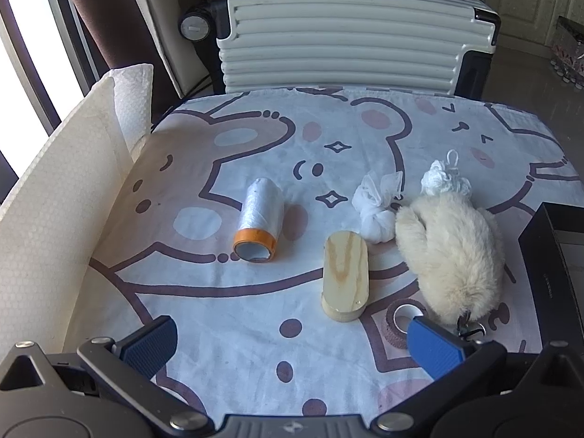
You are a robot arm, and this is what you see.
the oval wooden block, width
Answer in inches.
1.7 inches
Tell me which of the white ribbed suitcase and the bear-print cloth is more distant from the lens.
the white ribbed suitcase
